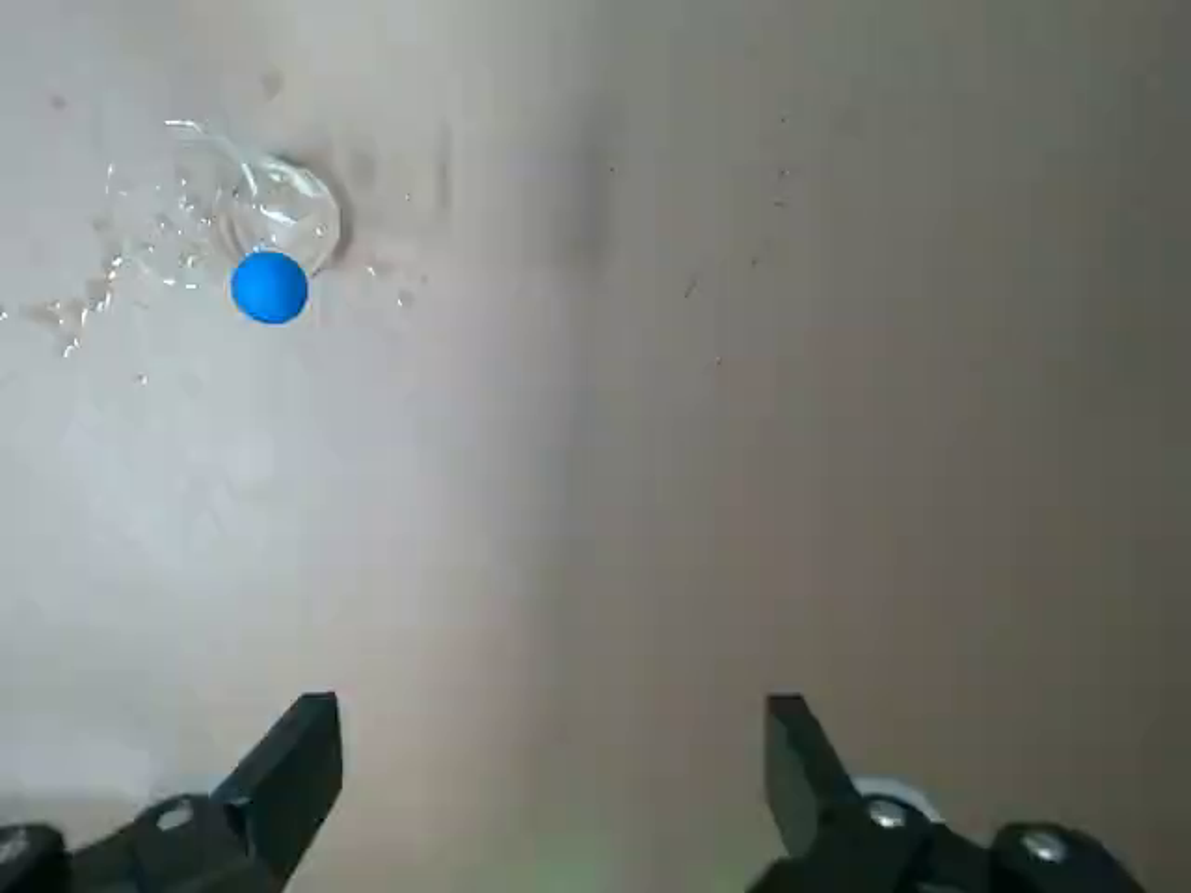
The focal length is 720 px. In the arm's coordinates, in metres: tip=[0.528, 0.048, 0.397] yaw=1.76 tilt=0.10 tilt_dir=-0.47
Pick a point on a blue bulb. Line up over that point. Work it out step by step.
Blue bulb: at (270, 289)
Going straight down, the gripper lands at: (619, 421)
Gap right in the image ≈ -0.154 m
Gap up in the image ≈ 0.094 m
Image right, in the arm's axes = (cos(yaw), sin(yaw)) = (cos(1.76), sin(1.76)) = (-0.188, 0.982)
Image up, in the arm's axes = (-sin(yaw), cos(yaw)) = (-0.982, -0.188)
Move = gap right × image right + gap up × image up = -0.154 × (-0.188, 0.982) + 0.094 × (-0.982, -0.188) = (-0.063, -0.169) m
New position = tip + move = (0.528, 0.048) + (-0.063, -0.169) = (0.465, -0.121) m
Distance to move = √((-0.063)² + (-0.169)²) = 0.180 m
Lined up to begin with (within 0.02 m)? 0.180 ≥ 0.02, so no
